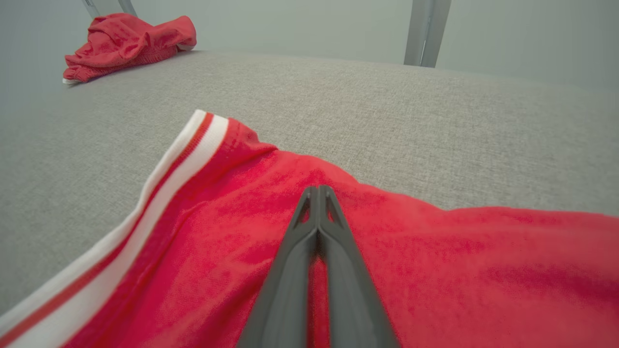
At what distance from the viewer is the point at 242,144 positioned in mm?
129

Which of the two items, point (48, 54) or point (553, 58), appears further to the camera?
point (48, 54)

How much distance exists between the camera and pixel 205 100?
9.50 inches

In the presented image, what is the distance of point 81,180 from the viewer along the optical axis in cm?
17.7

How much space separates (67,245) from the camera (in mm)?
138

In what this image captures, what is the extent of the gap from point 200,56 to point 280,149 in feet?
1.012

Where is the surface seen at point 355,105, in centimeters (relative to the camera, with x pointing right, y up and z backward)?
(4.0, 5.8, -20.4)

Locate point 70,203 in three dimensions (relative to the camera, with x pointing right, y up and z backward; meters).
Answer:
(-0.167, -0.022, -0.161)

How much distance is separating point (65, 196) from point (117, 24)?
36.4 cm

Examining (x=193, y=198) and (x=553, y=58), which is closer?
(x=193, y=198)

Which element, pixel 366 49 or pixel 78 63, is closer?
pixel 78 63

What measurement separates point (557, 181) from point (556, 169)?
11mm

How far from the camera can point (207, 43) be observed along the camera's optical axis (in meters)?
0.796

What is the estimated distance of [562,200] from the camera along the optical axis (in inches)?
4.68

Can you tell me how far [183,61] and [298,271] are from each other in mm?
409

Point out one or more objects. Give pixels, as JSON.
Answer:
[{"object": "red cloth", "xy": [435, 260]}]

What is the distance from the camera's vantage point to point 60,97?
0.328 meters

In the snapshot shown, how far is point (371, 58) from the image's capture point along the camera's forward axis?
0.585 metres
